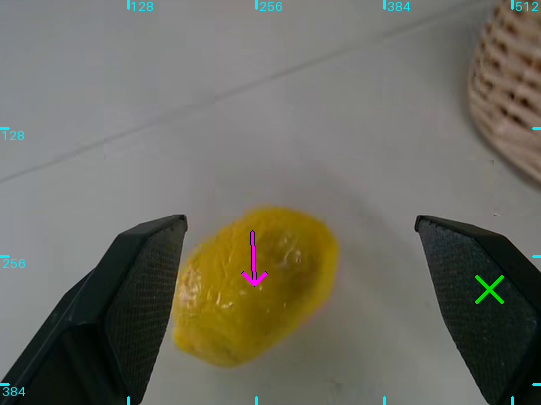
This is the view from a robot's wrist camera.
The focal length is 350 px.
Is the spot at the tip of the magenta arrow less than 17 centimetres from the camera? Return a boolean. True
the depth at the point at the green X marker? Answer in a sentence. The point at the green X marker has a depth from the camera of 7.0 centimetres.
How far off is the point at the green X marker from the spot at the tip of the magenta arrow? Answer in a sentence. The real-world distance between the spot at the tip of the magenta arrow and the point at the green X marker is approximately 7.6 centimetres.
